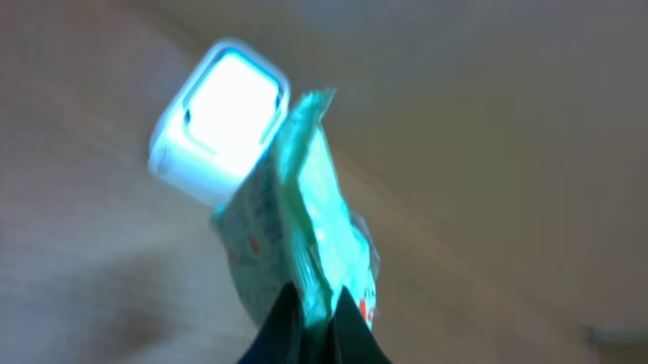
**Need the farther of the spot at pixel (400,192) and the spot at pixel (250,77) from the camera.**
The spot at pixel (400,192)

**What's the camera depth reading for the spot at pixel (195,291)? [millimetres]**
298mm

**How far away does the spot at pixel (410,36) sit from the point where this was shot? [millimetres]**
326mm

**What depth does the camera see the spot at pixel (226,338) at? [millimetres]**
299mm

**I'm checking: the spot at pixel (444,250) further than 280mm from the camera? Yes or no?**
Yes

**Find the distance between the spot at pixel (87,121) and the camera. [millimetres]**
295mm

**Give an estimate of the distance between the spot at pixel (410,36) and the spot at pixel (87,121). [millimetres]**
316mm

